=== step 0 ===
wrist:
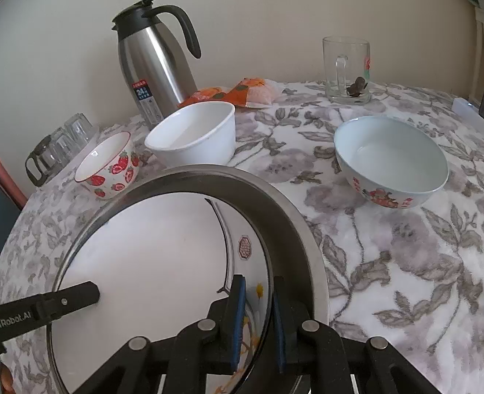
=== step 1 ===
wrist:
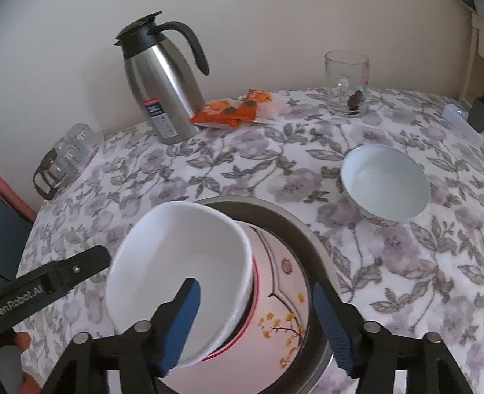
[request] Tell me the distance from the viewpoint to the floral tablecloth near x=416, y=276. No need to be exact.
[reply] ~189 millimeters
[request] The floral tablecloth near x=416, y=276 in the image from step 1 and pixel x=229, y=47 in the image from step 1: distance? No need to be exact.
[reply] ~554 millimeters
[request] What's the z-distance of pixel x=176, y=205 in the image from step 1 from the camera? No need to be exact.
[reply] ~166 millimeters
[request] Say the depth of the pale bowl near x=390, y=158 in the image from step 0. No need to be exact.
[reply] ~197 millimeters
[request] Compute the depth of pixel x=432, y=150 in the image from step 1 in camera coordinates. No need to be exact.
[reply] ~283 millimeters
